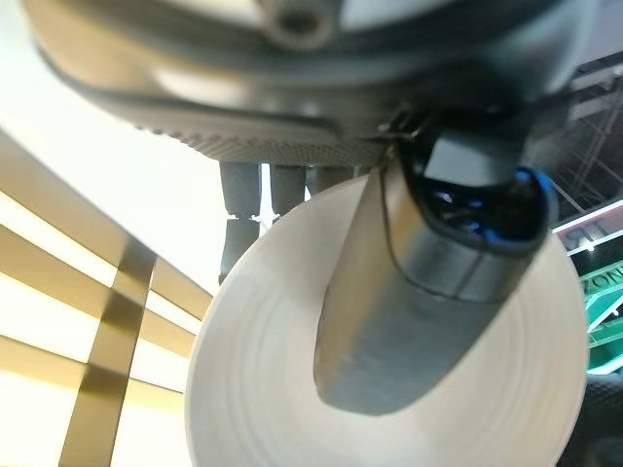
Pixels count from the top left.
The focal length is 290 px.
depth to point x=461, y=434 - 148 millimeters.
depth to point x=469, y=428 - 147 millimeters.
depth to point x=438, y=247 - 48 millimeters.
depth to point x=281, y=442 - 135 millimeters.
